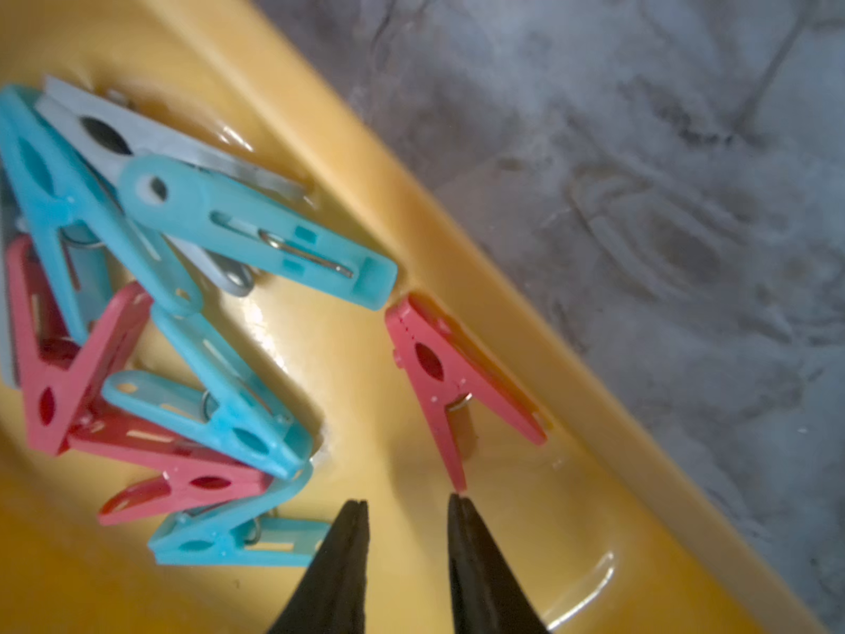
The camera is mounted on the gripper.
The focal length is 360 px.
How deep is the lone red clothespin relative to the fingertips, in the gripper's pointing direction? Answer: around 2.0 centimetres
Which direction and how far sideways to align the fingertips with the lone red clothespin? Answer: 0.7 centimetres right
